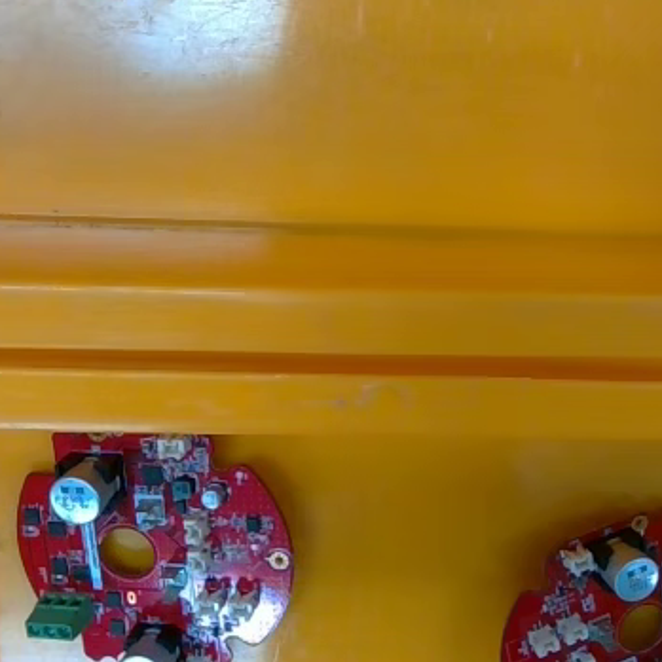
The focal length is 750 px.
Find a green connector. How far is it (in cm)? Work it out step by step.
Location: (54, 617)
Edges: (29, 617), (93, 617)
Size in the image = 93 - 29 = 64 px
Actual size ≈ 2.0 cm
Depth = focal length × actual size / size in the image = 750 × 2.0 / 64 = 23.4 cm
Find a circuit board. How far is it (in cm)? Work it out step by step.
Location: (230, 566)
Edges: (20, 546), (293, 557)
Size in the image = √((293 - 20)² + (557 - 546)²) = 273 px
Actual size ≈ 9.0 cm
Depth = focal length × actual size / size in the image = 750 × 9.0 / 273 = 24.7 cm
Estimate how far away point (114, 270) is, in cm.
17.6
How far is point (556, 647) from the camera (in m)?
0.255
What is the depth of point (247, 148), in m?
0.214
